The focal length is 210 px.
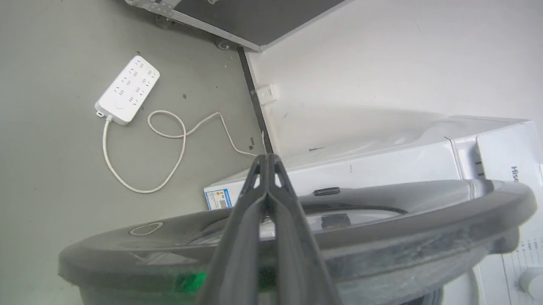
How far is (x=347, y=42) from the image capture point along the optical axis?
1011 millimetres

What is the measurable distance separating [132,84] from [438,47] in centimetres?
118.8

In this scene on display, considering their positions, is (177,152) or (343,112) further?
(343,112)

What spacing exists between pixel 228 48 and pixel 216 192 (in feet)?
2.77

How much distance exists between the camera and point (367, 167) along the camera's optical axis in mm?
511

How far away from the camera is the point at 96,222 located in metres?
0.50

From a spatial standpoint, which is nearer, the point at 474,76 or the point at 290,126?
the point at 474,76

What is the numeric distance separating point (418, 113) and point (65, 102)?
125.0cm

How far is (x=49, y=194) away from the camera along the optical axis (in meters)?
0.44

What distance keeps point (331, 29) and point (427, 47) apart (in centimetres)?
44.4

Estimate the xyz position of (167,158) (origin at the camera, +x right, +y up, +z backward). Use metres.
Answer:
(-0.351, -0.036, -0.706)

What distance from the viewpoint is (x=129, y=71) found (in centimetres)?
65.0

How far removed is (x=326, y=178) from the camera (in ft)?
1.84

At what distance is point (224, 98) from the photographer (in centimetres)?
103.6

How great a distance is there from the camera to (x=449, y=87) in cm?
83.7

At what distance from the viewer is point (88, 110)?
21.81 inches

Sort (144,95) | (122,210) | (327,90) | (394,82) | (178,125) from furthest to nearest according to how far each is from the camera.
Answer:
(327,90), (394,82), (178,125), (144,95), (122,210)

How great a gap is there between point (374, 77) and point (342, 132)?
29.4 centimetres

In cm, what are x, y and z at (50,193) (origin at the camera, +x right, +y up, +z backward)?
(-50.0, -10.4, -44.4)

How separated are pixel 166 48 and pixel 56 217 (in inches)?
26.93

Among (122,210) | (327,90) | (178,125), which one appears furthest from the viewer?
(327,90)

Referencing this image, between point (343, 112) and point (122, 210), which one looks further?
point (343, 112)

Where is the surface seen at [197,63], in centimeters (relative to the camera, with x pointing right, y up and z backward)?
(-33.9, 39.1, -94.9)
